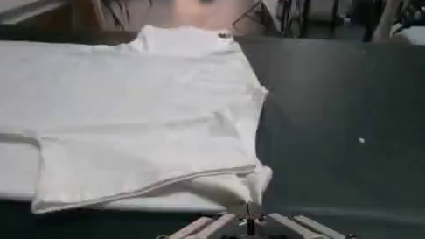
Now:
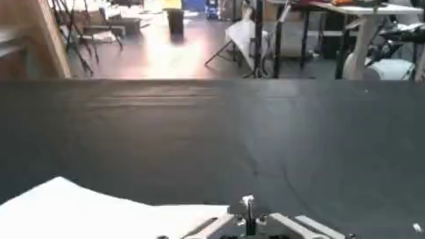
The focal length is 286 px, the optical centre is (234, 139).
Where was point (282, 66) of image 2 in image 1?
[310, 30]
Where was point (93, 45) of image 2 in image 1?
[123, 1]
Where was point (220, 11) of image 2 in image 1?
out of view
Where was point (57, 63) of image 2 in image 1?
[99, 19]
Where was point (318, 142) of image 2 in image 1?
[309, 87]
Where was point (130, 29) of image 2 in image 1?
out of view
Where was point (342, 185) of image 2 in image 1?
[318, 114]
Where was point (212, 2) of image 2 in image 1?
out of view
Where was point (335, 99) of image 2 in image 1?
[333, 57]
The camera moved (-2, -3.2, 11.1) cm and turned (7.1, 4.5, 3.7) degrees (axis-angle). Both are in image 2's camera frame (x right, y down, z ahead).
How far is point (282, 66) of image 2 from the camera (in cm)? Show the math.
Same point in image 1: (310, 30)
Lens distortion: small
Corrected for the turn = (310, 30) rotated by (-7.1, -4.5, -3.7) degrees = (278, 67)
Parallax in x = 278 − 282 = -4 px, too small to triangulate
Estimated depth ≈ 322.3 cm
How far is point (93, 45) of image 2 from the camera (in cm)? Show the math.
Same point in image 1: (123, 1)
Lens distortion: small
Corrected for the turn = (123, 1) rotated by (-7.1, -4.5, -3.7) degrees = (95, 46)
Parallax in x = 95 − 93 = 2 px, too small to triangulate
Estimated depth ≈ 399.8 cm
